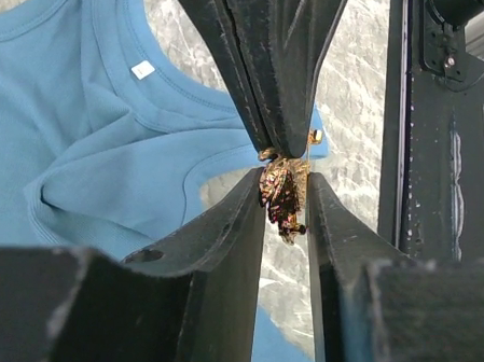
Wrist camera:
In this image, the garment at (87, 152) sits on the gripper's left.
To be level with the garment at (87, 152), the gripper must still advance 8.9 centimetres.
